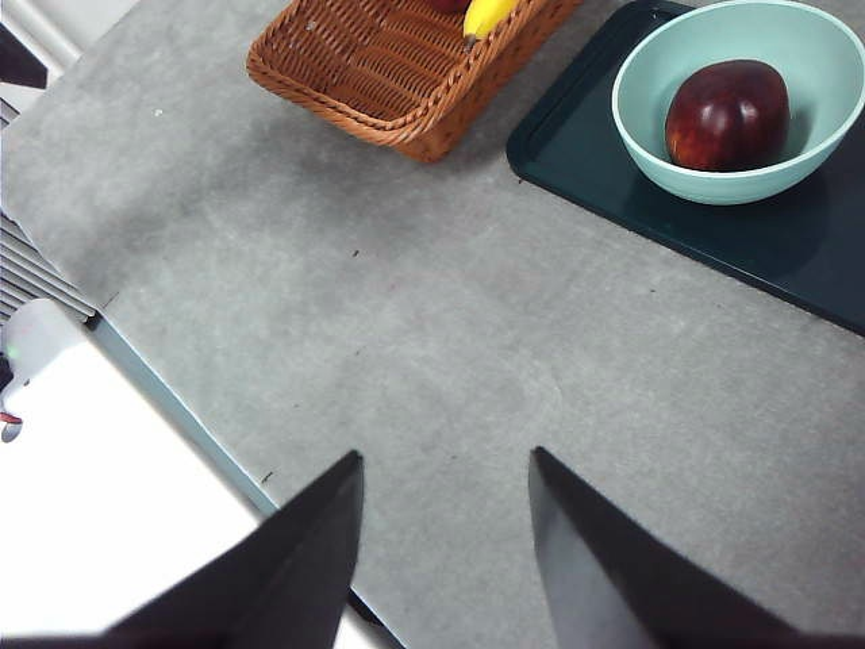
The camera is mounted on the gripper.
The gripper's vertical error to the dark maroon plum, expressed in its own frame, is 59 mm up.
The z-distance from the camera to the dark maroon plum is 305 mm.
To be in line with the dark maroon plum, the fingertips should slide 142 mm right.
